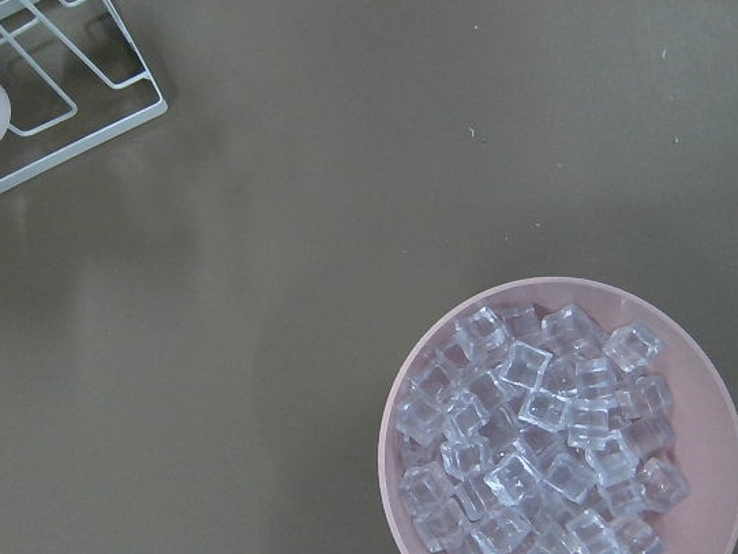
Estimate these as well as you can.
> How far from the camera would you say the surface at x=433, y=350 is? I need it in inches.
about 13.9 inches
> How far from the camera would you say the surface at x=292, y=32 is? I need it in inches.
about 19.1 inches
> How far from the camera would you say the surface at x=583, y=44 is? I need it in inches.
about 19.2 inches
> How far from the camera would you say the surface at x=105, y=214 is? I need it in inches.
about 17.8 inches
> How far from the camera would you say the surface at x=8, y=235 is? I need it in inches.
about 17.6 inches
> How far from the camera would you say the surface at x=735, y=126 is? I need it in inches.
about 18.8 inches
